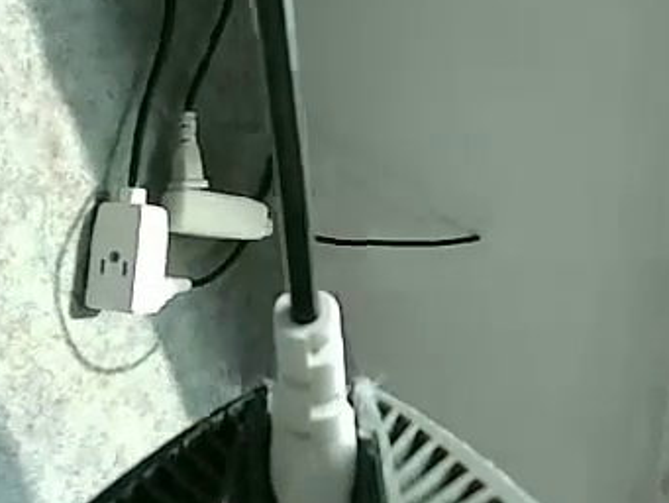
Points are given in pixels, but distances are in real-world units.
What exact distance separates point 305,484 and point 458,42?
0.355 metres

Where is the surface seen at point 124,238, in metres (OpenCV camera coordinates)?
(-0.097, -0.006, 0.410)

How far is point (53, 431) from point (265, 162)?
225 millimetres

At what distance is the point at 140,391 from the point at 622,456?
304 mm

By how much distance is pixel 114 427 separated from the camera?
0.448m

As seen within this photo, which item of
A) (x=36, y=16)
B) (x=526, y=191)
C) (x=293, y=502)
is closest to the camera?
(x=293, y=502)

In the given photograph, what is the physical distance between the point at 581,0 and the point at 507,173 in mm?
99

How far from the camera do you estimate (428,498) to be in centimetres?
10.1

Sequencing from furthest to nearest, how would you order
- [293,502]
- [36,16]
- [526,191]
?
[526,191] > [36,16] > [293,502]

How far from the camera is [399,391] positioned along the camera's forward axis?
59.8 cm

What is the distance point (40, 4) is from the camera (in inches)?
14.94

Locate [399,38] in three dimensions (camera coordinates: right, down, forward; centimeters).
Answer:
(3.3, -10.7, 45.1)

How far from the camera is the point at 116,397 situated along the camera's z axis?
1.467 ft

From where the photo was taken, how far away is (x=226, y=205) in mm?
467

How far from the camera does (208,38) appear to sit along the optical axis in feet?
1.628

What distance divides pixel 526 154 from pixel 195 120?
177mm

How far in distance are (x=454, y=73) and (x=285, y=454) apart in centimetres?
35.9

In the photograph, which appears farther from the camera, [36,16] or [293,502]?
[36,16]

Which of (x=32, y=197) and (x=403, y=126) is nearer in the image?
(x=32, y=197)

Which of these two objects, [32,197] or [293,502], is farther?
[32,197]

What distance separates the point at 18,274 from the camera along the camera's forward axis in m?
0.379

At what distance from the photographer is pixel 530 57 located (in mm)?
432

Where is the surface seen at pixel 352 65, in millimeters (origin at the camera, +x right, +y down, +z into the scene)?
(9, -97, 469)
